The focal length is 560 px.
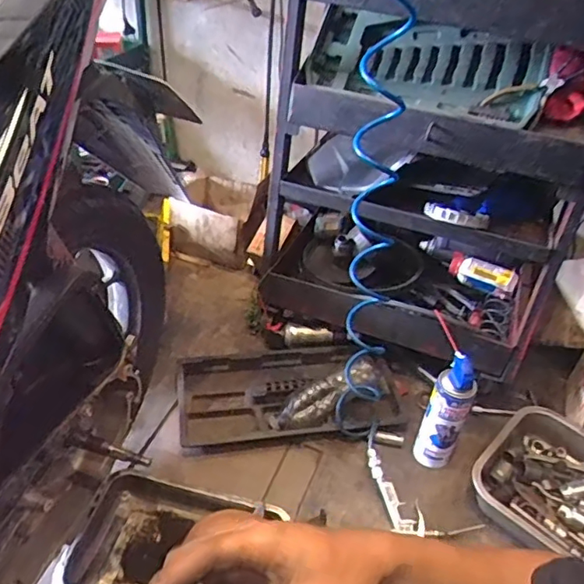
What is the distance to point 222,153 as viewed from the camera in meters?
1.869

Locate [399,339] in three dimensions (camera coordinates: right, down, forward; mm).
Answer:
(223, 98, 1167)

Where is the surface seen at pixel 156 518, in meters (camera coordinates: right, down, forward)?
(-0.228, 0.384, 0.945)

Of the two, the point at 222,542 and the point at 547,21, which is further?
the point at 547,21

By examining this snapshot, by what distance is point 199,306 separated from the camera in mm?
1383

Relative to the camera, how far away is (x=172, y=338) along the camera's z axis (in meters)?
1.274

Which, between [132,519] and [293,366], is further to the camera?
[293,366]

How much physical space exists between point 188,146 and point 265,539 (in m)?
1.729

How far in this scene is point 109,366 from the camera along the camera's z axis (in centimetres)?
63.8

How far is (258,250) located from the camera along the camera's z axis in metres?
1.373

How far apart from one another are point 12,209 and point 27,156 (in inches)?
1.48

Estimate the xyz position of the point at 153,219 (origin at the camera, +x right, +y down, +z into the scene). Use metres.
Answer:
(-0.421, -0.222, 1.704)

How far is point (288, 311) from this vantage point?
1.258 m

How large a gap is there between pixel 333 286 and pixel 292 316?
0.121 m

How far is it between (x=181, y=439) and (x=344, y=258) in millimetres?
538

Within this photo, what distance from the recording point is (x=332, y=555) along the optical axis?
349 mm

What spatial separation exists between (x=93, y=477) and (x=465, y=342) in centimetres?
69.7

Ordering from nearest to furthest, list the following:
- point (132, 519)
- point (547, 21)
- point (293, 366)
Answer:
point (547, 21), point (132, 519), point (293, 366)

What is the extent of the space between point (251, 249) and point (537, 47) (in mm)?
779

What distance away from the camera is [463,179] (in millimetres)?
961

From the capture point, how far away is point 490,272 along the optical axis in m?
1.265

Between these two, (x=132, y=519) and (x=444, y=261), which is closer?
(x=132, y=519)

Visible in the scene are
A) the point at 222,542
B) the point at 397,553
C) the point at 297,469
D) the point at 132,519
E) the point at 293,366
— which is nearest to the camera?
the point at 222,542
